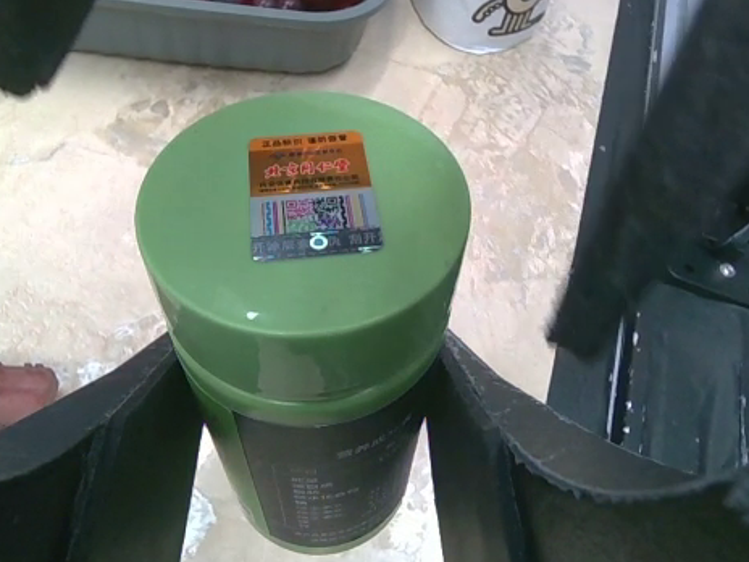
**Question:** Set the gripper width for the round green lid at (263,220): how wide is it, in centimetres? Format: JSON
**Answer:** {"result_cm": 4.5}

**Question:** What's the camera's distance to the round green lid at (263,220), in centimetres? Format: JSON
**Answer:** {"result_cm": 9.0}

